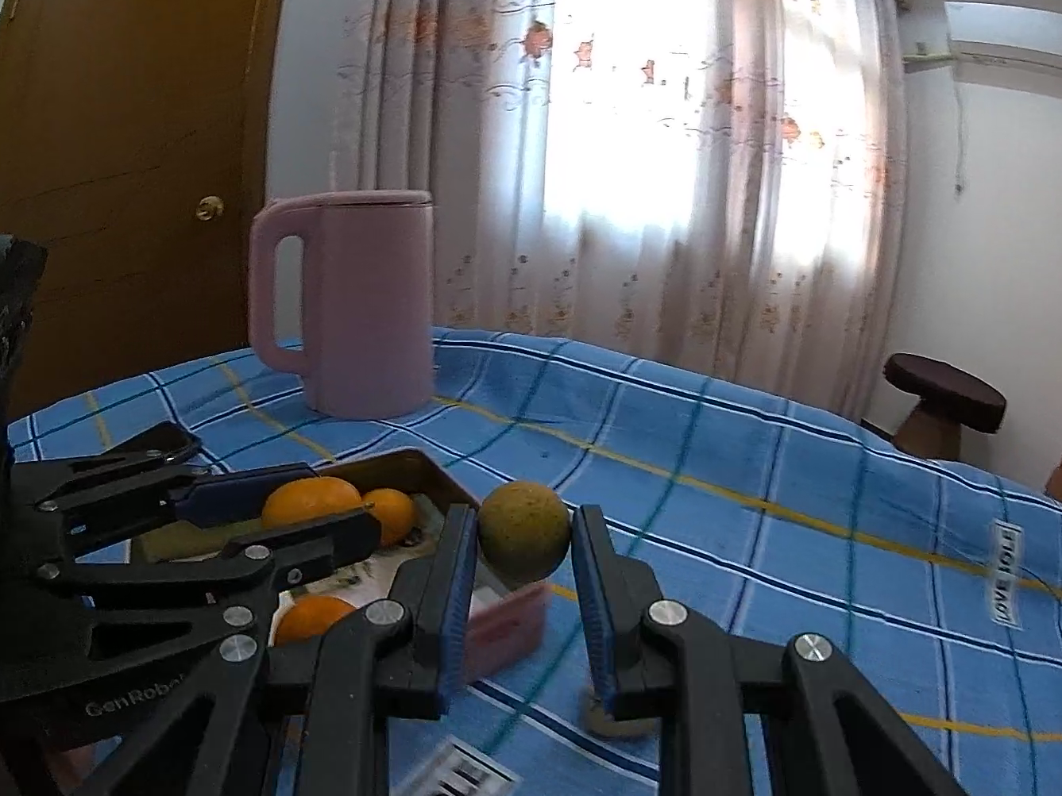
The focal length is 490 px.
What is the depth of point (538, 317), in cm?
120.8
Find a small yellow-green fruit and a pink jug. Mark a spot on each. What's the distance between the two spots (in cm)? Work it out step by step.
Small yellow-green fruit: pixel (524, 525), depth: about 11.4 cm
Pink jug: pixel (365, 357), depth: about 44.0 cm
Offset across the image: about 15.9 cm
Depth offset = 44.0 - 11.4 = 32.6 cm
Total distance = sqrt(offset across the image^2 + depth offset^2) = sqrt(15.9^2 + 32.6^2) = 36.3 cm
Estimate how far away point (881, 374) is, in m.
1.908
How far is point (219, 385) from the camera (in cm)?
44.8
